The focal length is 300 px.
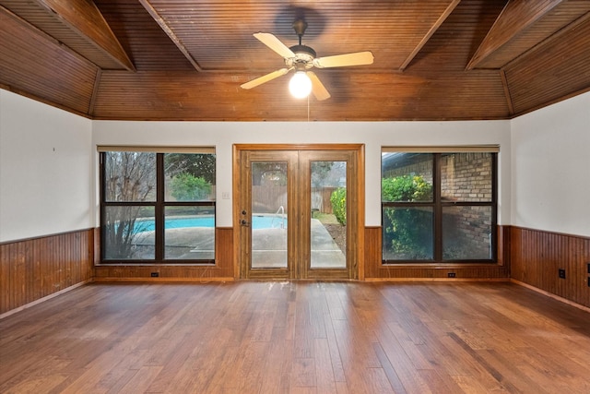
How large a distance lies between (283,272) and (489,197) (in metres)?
3.43

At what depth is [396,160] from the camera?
15.2ft

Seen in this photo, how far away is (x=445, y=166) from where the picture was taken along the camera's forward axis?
15.2ft

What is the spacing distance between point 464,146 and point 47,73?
5.67m

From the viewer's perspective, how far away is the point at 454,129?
14.9 feet

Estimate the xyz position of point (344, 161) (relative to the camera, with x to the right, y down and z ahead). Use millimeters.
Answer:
(769, -561, 4617)

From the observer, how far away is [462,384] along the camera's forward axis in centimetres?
207

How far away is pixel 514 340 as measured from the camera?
270 cm

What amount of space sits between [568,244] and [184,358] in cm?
449

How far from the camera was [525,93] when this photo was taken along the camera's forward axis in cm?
405

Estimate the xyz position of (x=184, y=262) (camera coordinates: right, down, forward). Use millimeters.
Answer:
(-1730, 1028, 4648)

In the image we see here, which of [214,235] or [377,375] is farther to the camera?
[214,235]

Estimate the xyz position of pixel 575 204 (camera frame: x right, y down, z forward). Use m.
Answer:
(3.36, 0.09, 3.54)

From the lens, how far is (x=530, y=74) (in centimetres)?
375

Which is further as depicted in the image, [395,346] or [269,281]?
[269,281]

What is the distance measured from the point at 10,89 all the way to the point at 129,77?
4.09 ft

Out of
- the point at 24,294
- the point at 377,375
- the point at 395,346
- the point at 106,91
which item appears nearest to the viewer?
the point at 377,375

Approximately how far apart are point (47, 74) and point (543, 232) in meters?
6.59

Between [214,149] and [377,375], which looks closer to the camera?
[377,375]

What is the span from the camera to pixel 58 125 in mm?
3936

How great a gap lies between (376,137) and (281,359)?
3.39 metres

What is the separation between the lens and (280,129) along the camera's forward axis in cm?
457

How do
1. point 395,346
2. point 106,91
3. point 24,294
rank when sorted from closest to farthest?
point 395,346
point 24,294
point 106,91
